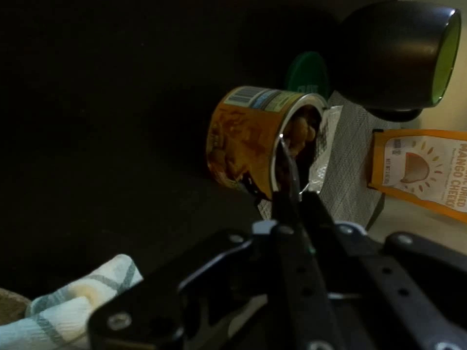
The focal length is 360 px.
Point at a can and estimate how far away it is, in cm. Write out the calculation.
Position in the image: (255, 111)
Edges: (235, 188), (279, 90)
Size in pixels = √((279 - 235)² + (188 - 90)²) = 107 px
True size ≈ 7.8 cm
Depth = focal length × true size / size in pixels = 360 × 7.8 / 107 = 26.2 cm
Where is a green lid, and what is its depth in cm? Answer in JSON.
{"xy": [307, 74], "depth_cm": 34.9}
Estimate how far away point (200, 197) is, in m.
0.280
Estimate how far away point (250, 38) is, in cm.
28.0
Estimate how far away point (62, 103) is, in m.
0.180
